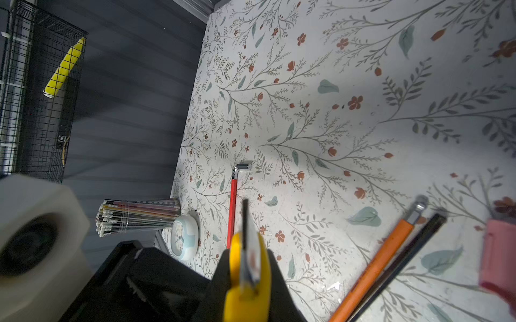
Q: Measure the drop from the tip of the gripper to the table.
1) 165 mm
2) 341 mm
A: 1
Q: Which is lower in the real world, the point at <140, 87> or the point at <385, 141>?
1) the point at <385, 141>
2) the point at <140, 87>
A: 1
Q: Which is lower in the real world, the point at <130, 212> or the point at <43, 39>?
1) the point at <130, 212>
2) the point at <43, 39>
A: 1
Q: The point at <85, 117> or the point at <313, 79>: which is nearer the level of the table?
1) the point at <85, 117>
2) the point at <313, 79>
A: 2
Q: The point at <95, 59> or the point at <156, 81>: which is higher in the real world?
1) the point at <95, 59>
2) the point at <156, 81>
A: 1
